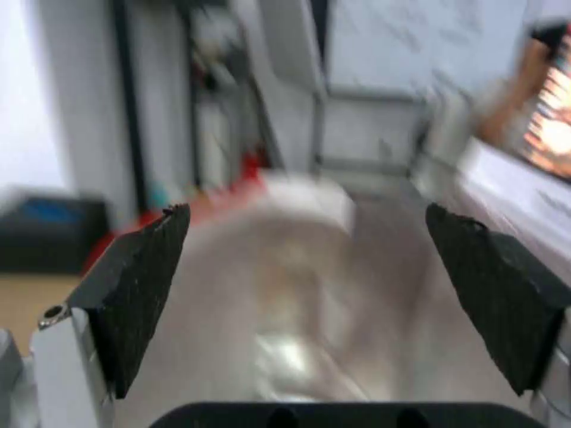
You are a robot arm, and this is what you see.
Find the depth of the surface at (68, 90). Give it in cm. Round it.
About 63cm from the camera.
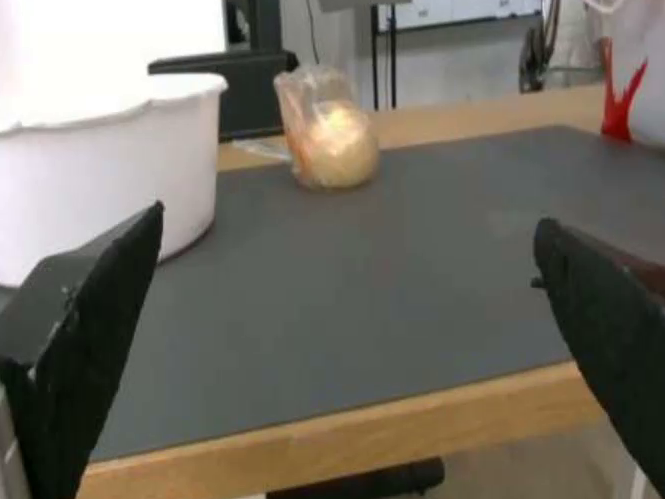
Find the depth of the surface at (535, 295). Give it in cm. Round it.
About 31cm from the camera.
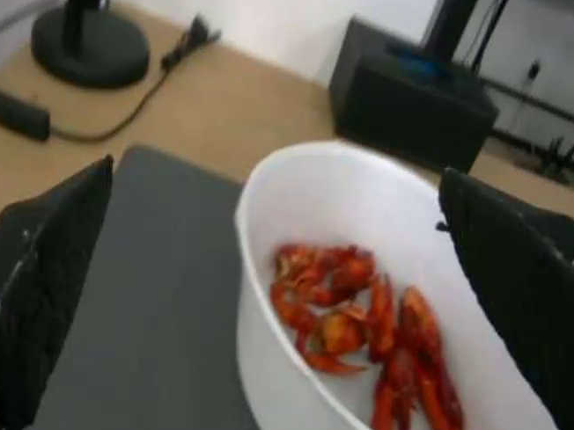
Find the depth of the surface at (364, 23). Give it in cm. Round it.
About 65cm from the camera.
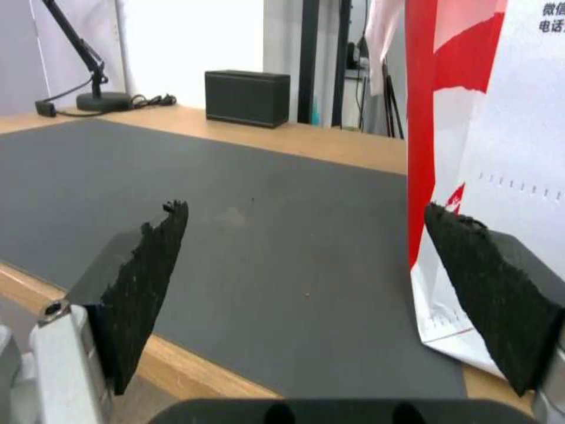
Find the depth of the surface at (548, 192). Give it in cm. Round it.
About 16cm from the camera.
